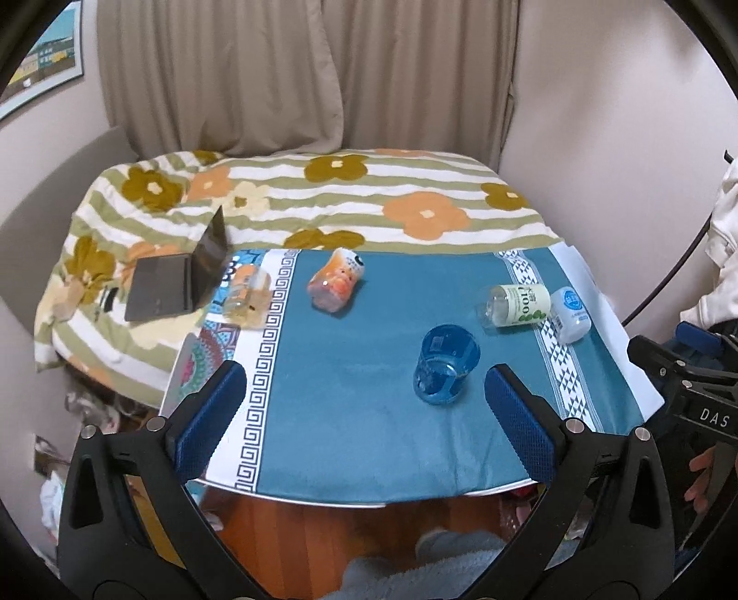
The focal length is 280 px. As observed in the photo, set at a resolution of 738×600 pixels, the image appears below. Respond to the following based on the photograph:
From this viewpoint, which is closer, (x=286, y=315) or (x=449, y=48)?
(x=286, y=315)

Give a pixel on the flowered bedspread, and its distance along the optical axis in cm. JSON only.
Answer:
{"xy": [323, 203], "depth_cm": 95.1}

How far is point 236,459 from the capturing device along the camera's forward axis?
0.260 meters

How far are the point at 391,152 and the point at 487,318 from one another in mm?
1095

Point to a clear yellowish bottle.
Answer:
(245, 293)

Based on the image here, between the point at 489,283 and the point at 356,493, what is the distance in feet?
1.273

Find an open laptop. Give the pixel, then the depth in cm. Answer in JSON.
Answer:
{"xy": [180, 277], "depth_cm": 71.9}

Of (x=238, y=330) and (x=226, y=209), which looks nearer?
(x=238, y=330)

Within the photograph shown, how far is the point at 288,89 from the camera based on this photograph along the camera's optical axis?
3.511 feet

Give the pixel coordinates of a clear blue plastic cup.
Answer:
(446, 365)

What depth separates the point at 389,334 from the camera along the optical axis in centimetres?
39.3

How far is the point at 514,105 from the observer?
1.121 meters

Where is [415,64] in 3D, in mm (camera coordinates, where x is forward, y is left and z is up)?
(1073, -236, 1067)

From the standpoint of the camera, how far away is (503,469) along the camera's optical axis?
0.254 m

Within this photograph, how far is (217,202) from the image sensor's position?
96.7 centimetres

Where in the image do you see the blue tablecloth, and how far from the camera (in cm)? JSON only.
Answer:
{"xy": [351, 397], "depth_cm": 32.7}

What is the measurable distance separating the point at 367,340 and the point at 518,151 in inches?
52.79

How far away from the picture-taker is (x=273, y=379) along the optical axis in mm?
339

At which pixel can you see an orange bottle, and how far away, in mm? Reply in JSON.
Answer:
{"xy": [337, 284], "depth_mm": 384}

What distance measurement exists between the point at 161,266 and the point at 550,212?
1.505 m

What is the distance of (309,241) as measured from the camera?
823mm

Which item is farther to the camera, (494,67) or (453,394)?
(494,67)

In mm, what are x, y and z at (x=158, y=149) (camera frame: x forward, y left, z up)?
(1148, 1171, 752)
